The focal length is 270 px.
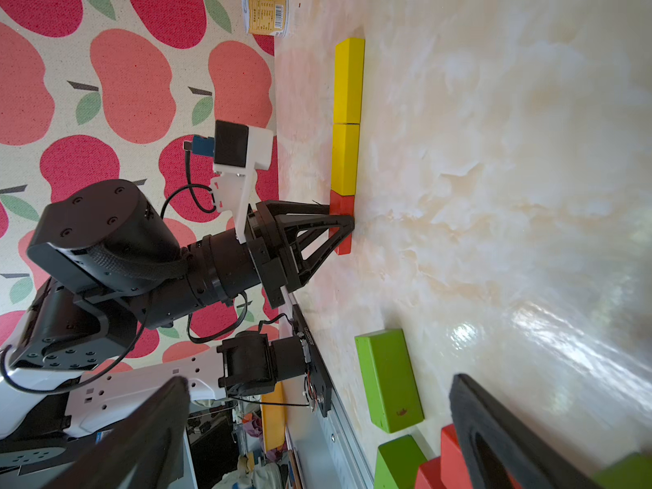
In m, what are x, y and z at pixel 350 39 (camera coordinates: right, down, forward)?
(0.019, -0.154, 0.216)

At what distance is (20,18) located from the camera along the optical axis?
1.463 feet

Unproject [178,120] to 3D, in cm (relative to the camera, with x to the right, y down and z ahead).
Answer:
(-32.7, -25.8, 58.6)

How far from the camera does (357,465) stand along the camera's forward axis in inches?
13.23

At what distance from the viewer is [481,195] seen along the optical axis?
0.139 m

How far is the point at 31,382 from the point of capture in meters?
0.237

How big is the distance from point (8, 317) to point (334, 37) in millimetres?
855

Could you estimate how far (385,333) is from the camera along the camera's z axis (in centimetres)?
21.3

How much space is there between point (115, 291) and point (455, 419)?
220 millimetres

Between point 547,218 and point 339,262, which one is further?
point 339,262

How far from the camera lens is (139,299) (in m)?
0.218

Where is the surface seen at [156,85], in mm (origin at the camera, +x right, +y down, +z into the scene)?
(-356, -312, 551)

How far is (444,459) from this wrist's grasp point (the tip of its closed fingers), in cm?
9.4

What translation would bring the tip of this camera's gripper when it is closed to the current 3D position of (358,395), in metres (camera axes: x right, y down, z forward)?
(0.039, 0.110, 0.216)

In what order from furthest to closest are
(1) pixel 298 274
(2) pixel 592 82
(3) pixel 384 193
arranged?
(1) pixel 298 274, (3) pixel 384 193, (2) pixel 592 82

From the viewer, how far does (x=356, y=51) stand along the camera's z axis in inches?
8.64

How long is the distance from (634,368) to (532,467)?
6.2 cm

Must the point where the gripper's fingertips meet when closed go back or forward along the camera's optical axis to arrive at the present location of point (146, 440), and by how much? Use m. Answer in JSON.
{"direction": "back", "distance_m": 0.020}

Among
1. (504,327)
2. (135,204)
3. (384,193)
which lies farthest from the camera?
(384,193)

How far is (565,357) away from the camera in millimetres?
113

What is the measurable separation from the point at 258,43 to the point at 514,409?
0.711 metres

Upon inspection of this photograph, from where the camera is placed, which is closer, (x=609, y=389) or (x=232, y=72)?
(x=609, y=389)

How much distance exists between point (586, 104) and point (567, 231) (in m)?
0.042

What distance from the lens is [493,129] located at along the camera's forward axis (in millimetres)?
129

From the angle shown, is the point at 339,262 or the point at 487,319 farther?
the point at 339,262

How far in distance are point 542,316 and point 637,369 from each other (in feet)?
0.095

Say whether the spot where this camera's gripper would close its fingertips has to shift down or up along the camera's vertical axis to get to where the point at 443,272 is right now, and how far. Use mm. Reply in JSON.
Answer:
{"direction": "up", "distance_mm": 32}
